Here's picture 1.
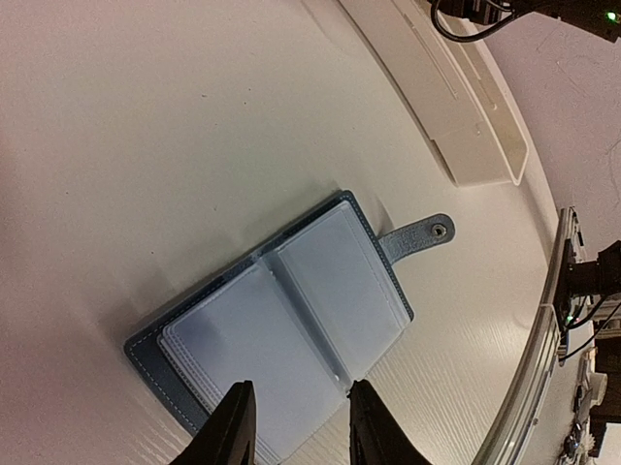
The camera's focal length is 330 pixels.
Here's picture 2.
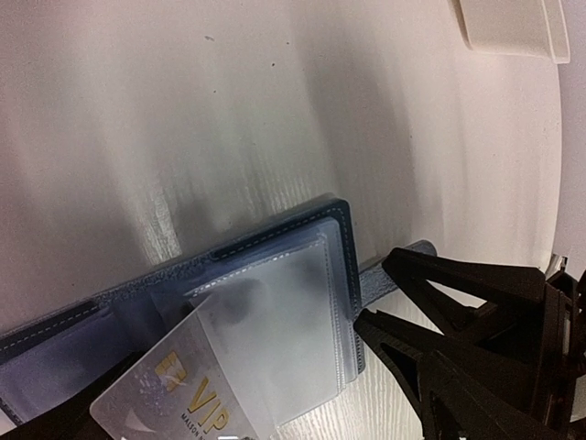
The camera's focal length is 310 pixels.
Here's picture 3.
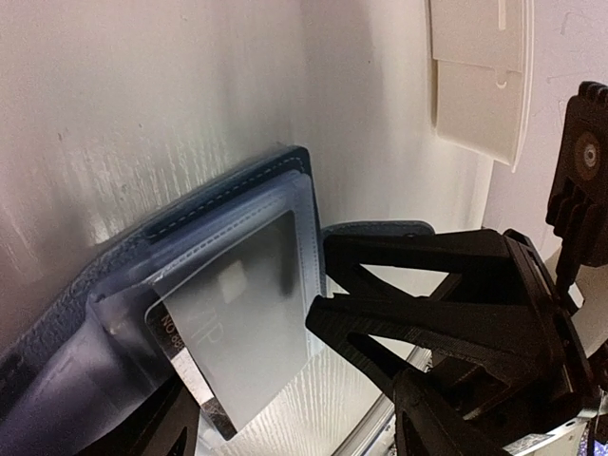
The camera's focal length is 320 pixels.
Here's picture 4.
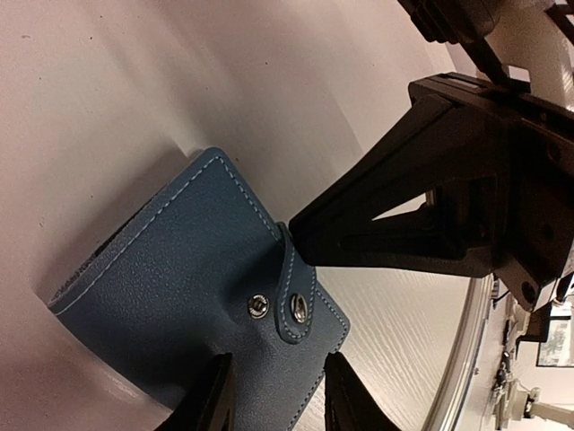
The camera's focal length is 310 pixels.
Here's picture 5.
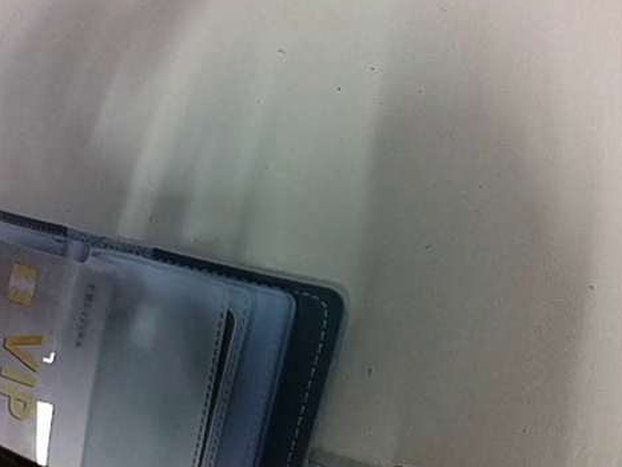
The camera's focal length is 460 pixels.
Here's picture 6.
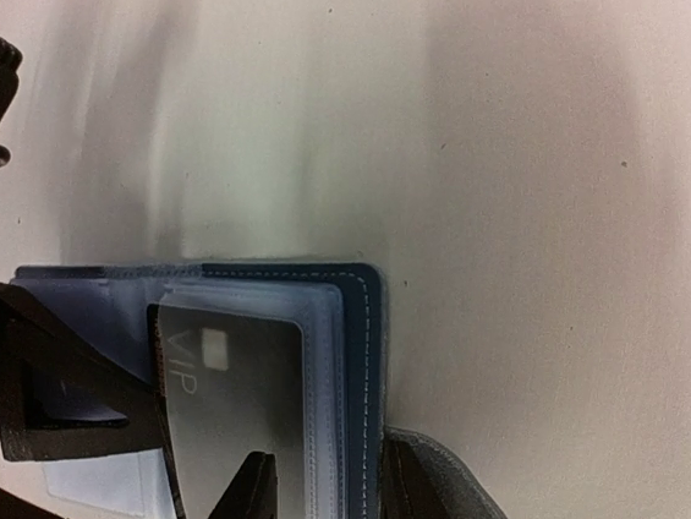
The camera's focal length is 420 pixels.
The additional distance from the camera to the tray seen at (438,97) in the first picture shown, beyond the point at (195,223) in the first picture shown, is 10 cm.
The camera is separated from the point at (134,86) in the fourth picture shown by 10 cm.
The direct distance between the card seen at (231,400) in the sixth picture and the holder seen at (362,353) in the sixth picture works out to 4 cm.
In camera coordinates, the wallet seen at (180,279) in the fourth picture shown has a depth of 9 cm.
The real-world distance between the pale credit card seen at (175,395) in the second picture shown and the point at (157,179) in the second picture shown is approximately 7 cm.
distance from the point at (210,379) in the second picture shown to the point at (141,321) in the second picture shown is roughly 3 cm
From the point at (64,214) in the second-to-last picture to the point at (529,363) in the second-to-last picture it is 15 cm.
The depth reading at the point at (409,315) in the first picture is 22 cm.
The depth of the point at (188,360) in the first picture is 13 cm.
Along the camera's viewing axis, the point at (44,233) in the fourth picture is 7 cm out.
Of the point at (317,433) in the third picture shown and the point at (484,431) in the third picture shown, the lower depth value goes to the point at (484,431) in the third picture shown.
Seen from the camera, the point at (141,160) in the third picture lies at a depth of 7 cm.
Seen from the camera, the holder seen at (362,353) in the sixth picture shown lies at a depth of 10 cm.
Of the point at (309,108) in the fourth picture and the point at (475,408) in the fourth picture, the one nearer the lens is the point at (309,108) in the fourth picture.
